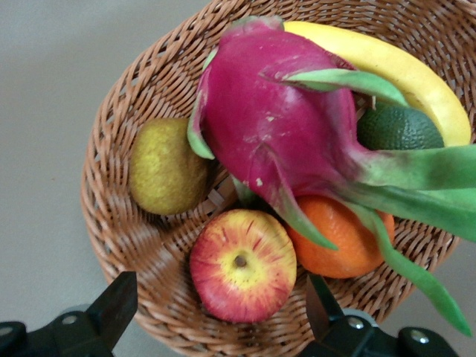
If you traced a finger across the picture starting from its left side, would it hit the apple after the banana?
no
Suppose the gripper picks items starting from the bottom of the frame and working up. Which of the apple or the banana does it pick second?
the banana
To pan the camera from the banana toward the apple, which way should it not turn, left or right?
right
